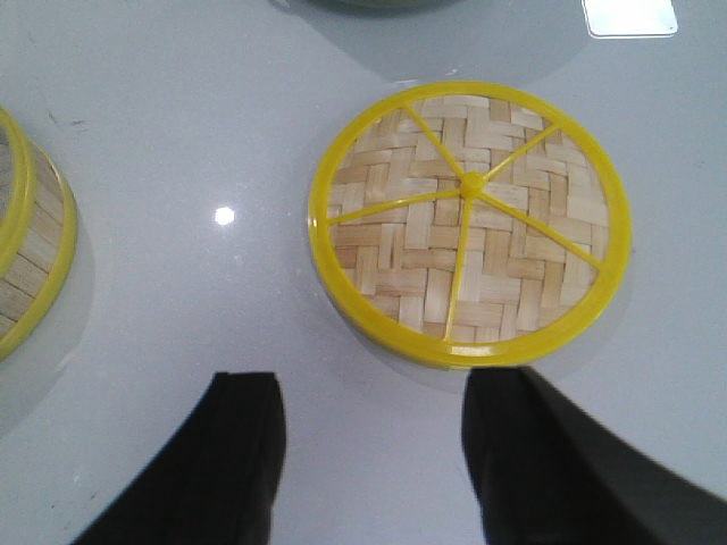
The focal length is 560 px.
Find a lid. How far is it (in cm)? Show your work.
Pixel: (468, 215)
Edges: (310, 235), (628, 212)
Apparent span = sqrt((628 - 310)^2 + (235 - 212)^2) = 319 px
Real span: about 21.8 cm
Distance = focal length * real span / apparent span = 560 * 21.8 / 319 = 38.3 cm
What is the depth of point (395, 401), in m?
0.36
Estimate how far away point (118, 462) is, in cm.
34.4
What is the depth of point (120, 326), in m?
0.38
